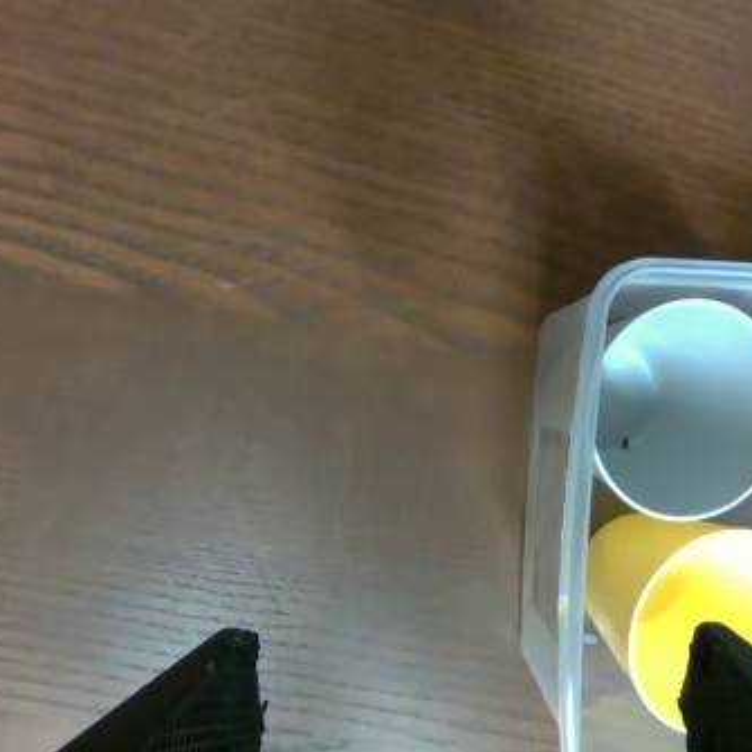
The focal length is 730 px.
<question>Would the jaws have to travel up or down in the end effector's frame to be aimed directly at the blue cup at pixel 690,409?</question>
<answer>Down</answer>
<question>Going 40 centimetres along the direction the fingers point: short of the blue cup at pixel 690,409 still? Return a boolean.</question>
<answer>False</answer>
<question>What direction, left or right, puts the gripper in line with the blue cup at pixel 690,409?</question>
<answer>right</answer>
